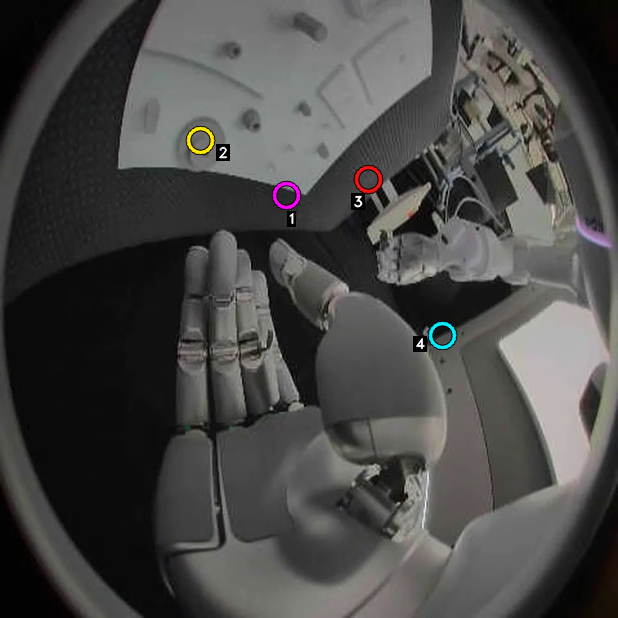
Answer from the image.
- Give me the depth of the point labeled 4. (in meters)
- 2.221 m.
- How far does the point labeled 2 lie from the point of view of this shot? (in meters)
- 0.143 m.
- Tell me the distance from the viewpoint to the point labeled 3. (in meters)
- 0.524 m.
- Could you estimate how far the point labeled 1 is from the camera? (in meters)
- 0.373 m.
